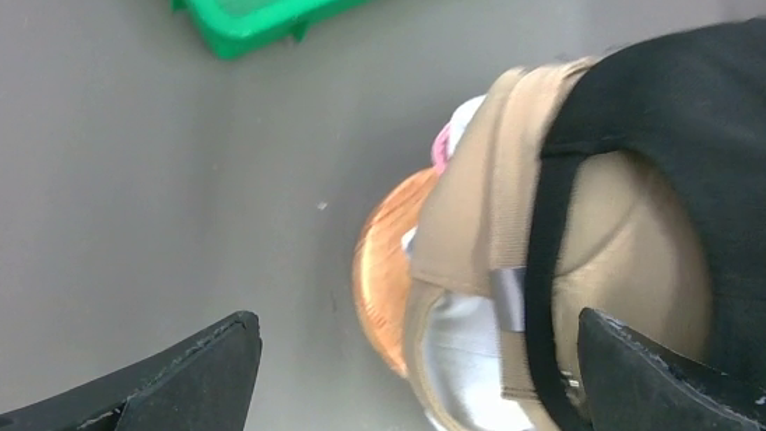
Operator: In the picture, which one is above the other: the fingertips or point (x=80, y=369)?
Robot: the fingertips
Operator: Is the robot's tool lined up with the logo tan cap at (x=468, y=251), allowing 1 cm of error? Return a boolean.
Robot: false
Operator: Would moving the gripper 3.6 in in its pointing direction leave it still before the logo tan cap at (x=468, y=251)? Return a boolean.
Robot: false
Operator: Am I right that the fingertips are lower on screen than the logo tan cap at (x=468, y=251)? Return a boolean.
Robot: true
